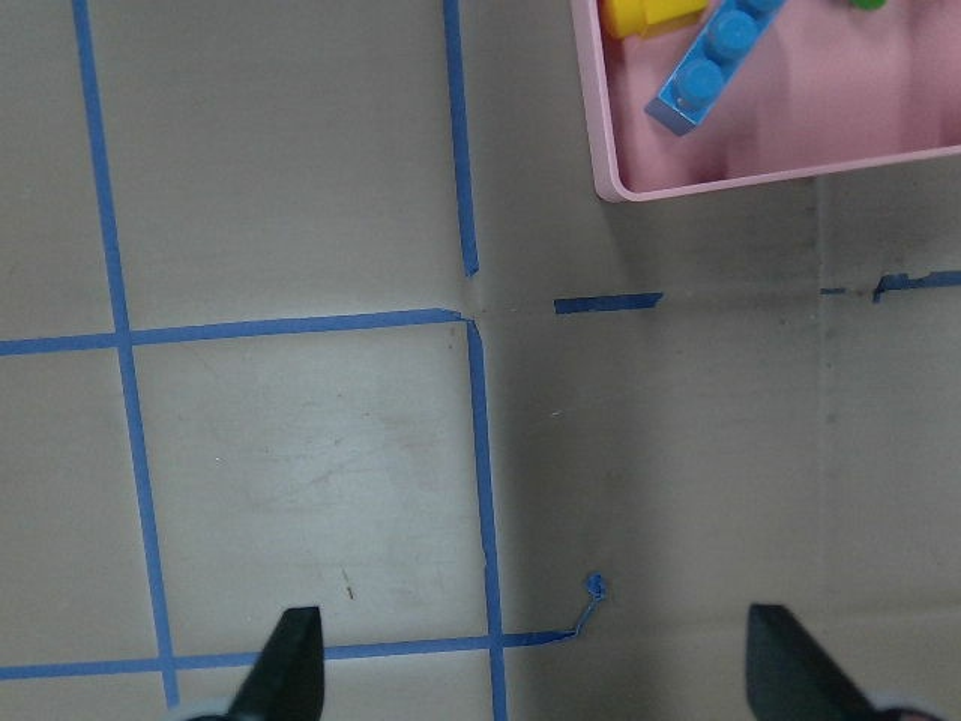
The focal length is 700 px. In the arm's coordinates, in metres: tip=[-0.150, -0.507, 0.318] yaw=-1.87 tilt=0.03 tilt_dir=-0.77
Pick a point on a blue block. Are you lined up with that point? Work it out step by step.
Blue block: at (688, 93)
Where the gripper would land: (499, 406)
Error right in the picture ≈ 0.109 m
Error up in the picture ≈ 0.189 m
Picture right, in the arm's axes = (cos(yaw), sin(yaw)) = (cos(-1.87), sin(-1.87)) = (-0.295, -0.956)
Picture up, in the arm's axes = (-sin(yaw), cos(yaw)) = (0.956, -0.295)
Move = error right × picture right + error up × picture up = 0.109 × (-0.295, -0.956) + 0.189 × (0.956, -0.295) = (0.149, -0.160) m
Goal = tip + move = (-0.150, -0.507) + (0.149, -0.160) = (-0.001, -0.667) m
Length of the move = √(0.149² + (-0.160)²) = 0.219 m
Lined up (within 0.02 m)? 0.219 ≥ 0.02, so no
